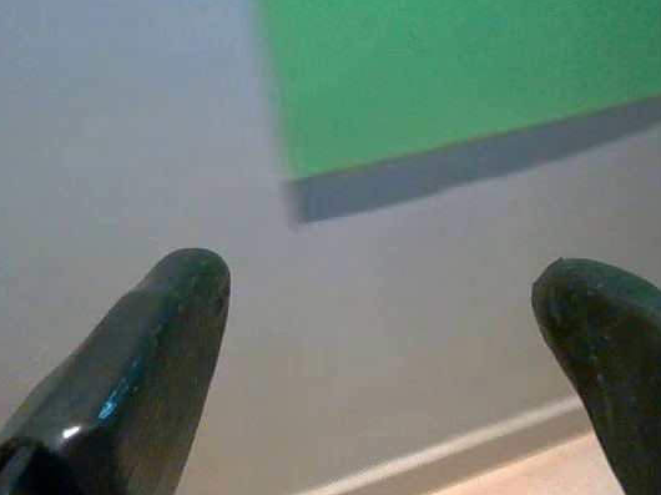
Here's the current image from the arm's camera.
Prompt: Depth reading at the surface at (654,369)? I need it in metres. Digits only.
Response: 0.067

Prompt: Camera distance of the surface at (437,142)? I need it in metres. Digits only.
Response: 0.486

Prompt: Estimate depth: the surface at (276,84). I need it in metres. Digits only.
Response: 0.418

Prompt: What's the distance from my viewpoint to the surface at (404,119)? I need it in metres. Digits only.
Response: 0.462

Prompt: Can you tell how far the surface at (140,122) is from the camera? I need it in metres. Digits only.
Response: 0.421

